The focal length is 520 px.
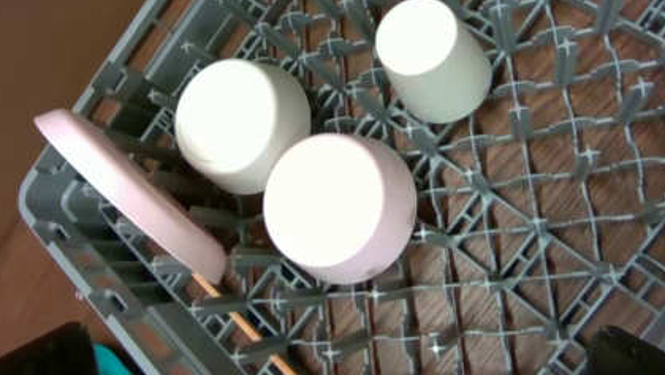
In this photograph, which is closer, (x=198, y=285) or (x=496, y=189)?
(x=496, y=189)

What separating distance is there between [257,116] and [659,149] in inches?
11.96

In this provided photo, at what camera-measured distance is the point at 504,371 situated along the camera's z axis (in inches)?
15.49

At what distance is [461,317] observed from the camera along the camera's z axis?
1.348 feet

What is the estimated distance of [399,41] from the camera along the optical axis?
1.131 feet

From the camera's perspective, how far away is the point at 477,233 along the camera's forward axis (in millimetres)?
410

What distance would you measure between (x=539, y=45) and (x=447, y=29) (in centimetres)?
12.2

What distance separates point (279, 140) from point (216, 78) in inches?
2.97

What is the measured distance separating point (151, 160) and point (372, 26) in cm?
25.4

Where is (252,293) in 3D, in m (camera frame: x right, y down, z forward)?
(-0.072, 0.095, 0.469)

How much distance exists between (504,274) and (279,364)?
201 millimetres

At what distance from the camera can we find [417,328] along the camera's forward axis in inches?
16.61

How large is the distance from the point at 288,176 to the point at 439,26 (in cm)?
15.0

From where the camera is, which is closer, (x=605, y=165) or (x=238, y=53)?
(x=605, y=165)

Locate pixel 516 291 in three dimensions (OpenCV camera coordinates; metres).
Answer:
(0.142, 0.080, 0.396)

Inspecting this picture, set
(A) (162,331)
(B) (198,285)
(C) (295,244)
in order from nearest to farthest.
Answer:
(C) (295,244) → (A) (162,331) → (B) (198,285)

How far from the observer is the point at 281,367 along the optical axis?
1.451 ft

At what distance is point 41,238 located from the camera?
45.4 centimetres

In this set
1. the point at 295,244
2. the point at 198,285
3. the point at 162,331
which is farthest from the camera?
the point at 198,285

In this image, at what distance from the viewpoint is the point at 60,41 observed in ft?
1.67

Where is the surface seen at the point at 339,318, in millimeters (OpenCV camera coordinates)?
(6, 112, 444)

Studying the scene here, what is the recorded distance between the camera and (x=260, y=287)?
469mm
